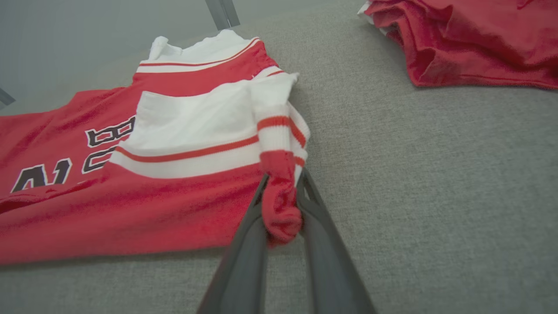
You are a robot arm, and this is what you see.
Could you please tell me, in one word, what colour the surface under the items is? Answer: Grey
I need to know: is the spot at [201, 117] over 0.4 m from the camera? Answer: no
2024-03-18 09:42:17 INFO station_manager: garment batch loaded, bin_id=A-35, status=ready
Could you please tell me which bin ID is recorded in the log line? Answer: The bin ID is A-35.
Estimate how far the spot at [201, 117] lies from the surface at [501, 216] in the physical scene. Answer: around 0.20 m
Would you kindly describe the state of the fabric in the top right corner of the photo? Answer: It is lying crumpled in loose folds.
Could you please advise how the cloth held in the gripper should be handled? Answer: Keep a gentle but firm grip and move it slowly so that the fabric doesn't slip or stretch.
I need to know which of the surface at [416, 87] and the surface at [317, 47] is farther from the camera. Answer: the surface at [317, 47]
